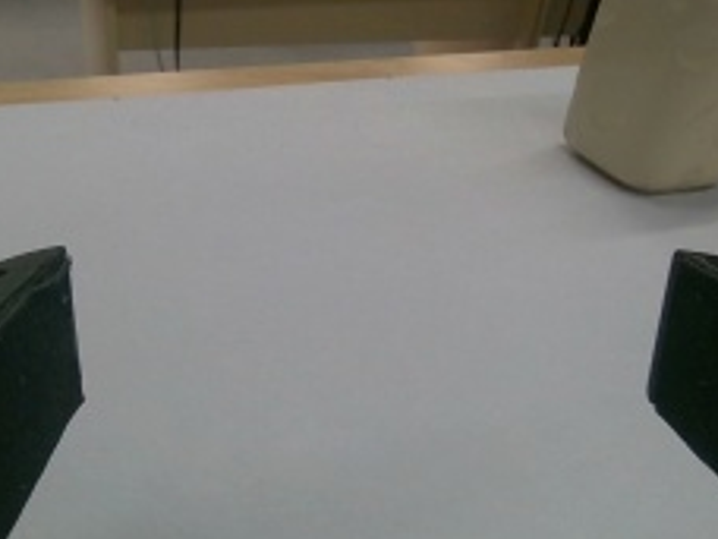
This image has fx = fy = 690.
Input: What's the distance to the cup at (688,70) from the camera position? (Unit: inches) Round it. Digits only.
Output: 14
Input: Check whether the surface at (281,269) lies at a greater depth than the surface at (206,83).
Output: no
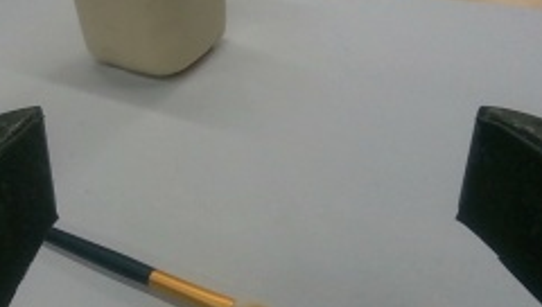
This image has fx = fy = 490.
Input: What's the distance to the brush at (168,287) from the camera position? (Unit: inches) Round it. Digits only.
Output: 7
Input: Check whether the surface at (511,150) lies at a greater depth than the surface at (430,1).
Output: no
